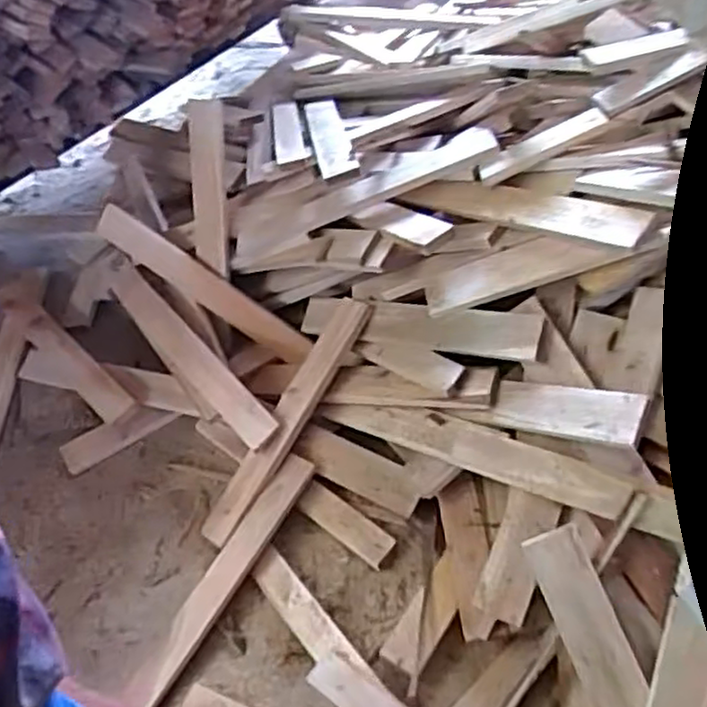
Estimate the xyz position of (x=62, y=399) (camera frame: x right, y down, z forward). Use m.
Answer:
(-0.601, 0.095, 1.487)

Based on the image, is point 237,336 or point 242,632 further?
point 237,336

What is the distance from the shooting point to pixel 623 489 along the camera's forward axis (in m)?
0.991

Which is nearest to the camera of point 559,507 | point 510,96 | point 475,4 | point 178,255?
point 559,507

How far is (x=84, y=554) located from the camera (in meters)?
1.268

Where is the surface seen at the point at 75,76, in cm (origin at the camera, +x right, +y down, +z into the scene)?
(-61.6, -61.4, 160.0)

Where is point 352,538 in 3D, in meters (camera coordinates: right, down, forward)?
(-0.002, 0.311, 1.209)

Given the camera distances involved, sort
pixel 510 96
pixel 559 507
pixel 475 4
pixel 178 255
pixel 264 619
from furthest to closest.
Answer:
pixel 475 4 > pixel 178 255 > pixel 510 96 > pixel 264 619 > pixel 559 507

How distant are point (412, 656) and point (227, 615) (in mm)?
304

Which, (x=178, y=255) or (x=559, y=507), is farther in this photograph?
(x=178, y=255)

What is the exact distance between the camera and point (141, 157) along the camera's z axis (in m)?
1.781

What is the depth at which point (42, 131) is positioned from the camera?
165.9 cm

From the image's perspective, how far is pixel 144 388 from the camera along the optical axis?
4.689 feet

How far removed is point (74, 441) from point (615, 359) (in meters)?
1.004

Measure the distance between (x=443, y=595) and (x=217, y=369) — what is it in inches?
23.28

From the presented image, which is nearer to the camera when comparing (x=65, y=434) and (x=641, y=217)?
(x=641, y=217)

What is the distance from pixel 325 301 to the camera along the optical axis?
1431 mm

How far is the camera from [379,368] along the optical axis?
4.324 ft

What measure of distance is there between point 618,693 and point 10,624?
83.3cm

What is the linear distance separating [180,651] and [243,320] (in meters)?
0.622

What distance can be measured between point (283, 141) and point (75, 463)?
0.821 metres

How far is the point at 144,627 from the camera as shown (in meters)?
1.151

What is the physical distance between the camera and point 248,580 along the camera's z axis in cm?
118.2
